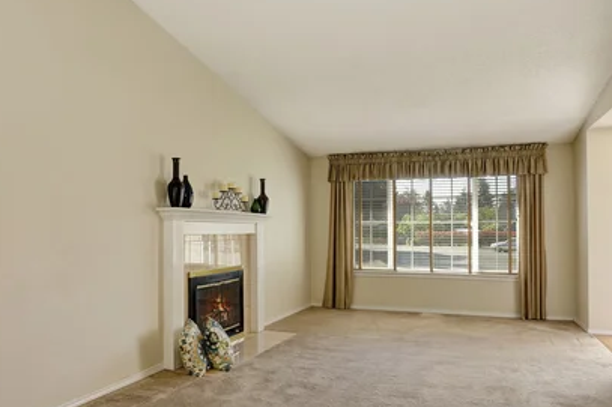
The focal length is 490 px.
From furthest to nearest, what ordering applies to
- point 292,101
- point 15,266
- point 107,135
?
point 292,101 > point 107,135 > point 15,266

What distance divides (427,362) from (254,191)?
109 inches

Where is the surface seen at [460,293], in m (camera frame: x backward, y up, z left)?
(-6.71, -1.25, -2.14)

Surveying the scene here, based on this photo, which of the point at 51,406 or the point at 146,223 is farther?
the point at 146,223

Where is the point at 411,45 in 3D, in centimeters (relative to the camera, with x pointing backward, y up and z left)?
(-424, 133, -89)

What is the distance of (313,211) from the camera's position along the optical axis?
7525 millimetres

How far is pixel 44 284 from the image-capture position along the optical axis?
10.1 feet

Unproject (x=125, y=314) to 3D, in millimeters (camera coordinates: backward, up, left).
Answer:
(-3712, -853, 1379)

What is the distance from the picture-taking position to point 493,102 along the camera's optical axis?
527 centimetres

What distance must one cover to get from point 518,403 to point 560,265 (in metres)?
3.63

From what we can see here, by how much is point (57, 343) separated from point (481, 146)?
18.3 feet

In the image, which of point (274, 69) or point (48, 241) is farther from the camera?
point (274, 69)

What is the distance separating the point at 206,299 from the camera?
15.0 feet

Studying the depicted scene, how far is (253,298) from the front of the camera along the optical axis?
5489 millimetres

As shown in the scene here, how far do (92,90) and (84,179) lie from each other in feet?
2.11

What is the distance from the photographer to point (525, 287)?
634cm

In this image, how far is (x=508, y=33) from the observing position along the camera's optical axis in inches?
156

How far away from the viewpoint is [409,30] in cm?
402

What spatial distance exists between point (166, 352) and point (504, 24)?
3.76 metres

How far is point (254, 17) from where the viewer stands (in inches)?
159

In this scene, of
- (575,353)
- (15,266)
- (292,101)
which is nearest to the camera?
(15,266)

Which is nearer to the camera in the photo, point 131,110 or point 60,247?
point 60,247

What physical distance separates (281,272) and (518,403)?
374 cm
